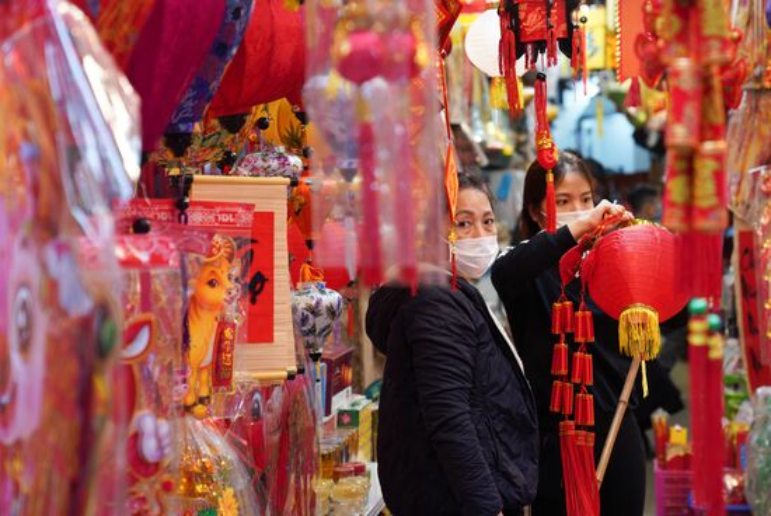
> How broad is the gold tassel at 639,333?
approximately 0.3 ft
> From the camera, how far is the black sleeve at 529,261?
approximately 15.7 ft
